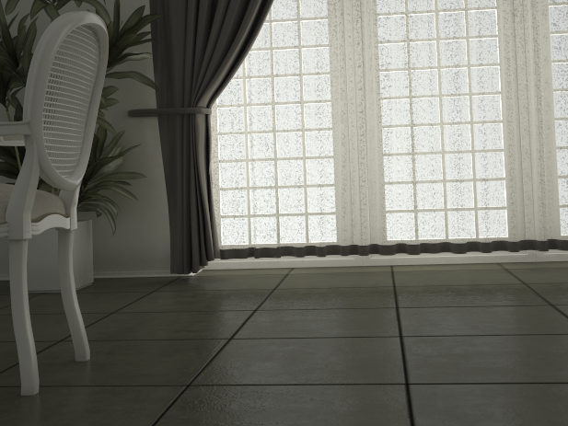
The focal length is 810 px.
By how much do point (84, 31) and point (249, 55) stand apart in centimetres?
225

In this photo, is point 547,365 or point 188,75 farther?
point 188,75

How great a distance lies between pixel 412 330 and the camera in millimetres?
2894

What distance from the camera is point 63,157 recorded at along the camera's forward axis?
2.40 metres

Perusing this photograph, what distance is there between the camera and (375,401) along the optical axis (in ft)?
6.68

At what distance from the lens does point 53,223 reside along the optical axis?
2412 millimetres

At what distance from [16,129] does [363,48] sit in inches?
106

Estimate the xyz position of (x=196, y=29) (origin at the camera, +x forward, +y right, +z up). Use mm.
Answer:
(4487, -491, 1026)

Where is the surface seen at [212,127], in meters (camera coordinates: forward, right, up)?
(4.66, -0.41, 0.49)

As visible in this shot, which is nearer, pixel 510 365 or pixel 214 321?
pixel 510 365

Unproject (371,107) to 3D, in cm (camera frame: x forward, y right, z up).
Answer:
(458, 50, 60)

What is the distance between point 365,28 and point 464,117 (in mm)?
746

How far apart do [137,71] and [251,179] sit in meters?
0.94

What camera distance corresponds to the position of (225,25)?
435 cm

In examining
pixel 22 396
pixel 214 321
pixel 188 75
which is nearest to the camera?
pixel 22 396

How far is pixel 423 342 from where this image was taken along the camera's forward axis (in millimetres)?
2691

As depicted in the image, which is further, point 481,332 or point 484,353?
point 481,332

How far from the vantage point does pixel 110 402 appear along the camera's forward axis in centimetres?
212

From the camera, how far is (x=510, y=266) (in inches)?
182

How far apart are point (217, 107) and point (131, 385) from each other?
2.61m

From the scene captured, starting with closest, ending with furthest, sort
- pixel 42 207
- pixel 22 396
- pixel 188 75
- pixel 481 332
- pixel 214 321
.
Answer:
1. pixel 22 396
2. pixel 42 207
3. pixel 481 332
4. pixel 214 321
5. pixel 188 75

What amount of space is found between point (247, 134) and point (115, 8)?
1020 mm

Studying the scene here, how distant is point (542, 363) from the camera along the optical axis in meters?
2.35
